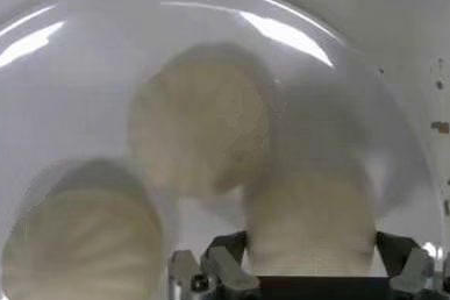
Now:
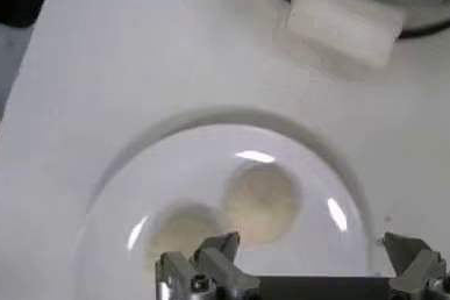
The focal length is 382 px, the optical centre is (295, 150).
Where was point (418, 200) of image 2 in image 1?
out of view
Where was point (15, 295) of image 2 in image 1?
out of view
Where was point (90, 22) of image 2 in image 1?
out of view
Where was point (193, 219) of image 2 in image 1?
[70, 187]
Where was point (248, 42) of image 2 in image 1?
out of view
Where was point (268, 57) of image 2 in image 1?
out of view
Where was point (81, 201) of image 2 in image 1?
out of view
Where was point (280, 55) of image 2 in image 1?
out of view
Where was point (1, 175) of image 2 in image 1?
out of view
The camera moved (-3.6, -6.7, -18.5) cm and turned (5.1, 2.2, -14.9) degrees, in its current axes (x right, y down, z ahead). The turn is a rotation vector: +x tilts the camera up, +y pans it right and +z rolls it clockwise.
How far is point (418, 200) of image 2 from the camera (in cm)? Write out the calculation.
Match in image 1: out of view, so can't triangulate
Depth ≈ 45.9 cm
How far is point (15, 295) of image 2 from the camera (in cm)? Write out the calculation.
Match in image 1: out of view, so can't triangulate
Depth ≈ 36.8 cm
